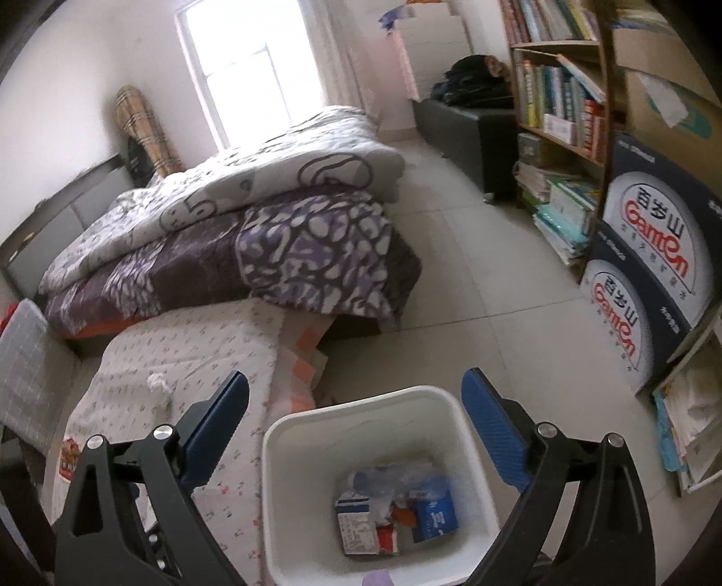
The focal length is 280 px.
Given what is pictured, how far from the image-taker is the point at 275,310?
0.50 metres

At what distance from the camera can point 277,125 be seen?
6.868 feet

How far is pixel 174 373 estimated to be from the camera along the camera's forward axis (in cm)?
37.7

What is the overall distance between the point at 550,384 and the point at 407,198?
3.261 ft

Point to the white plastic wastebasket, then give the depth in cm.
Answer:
[469, 455], 22.3 cm

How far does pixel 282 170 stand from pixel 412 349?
19.37 inches

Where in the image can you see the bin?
[469, 433]

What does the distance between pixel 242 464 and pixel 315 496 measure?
0.14 meters

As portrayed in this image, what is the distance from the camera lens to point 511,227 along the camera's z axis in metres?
0.88

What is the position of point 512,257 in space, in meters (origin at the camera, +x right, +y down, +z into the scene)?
(0.498, -0.132, 0.773)

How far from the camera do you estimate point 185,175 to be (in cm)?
144.6

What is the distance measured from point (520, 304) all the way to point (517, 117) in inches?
26.77

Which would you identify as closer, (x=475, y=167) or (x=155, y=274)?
(x=155, y=274)

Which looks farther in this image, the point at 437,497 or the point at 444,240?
the point at 444,240

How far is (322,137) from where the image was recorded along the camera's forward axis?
0.85 m

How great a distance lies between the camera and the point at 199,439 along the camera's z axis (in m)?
0.07

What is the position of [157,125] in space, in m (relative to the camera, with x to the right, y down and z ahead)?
(-1.931, -1.696, 1.790)

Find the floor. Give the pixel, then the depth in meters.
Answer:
(474, 289), 0.725 meters

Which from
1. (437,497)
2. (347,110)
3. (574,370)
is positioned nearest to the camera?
(437,497)

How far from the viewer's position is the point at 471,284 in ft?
2.44
